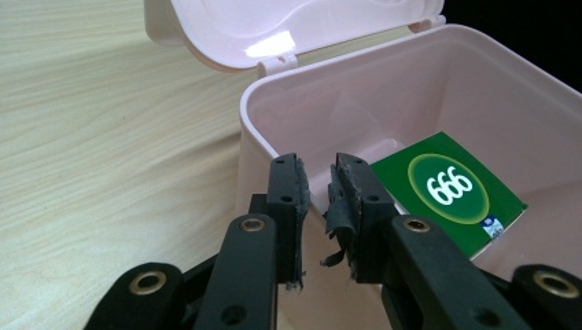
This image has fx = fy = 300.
Comparing how far the spot at pixel <257, 205> and the spot at pixel <228, 213> are from the camera, the nearer is the spot at pixel <257, 205>.
From the lens, the spot at pixel <209, 175> is about 0.25 m away.
From where the picture was taken, the spot at pixel <122, 140> is about 0.26 m away.
The estimated depth of the spot at pixel <415, 157> from the camera is 0.20 m.
Measured from the camera, the spot at pixel <98, 28> is 0.34 m away.
From where the picture was taken, the spot at pixel <201, 222> is about 0.23 m away.
Measured in 3D, the distance from the spot at pixel <415, 157> to the spot at pixel <201, 222> is 0.16 m.
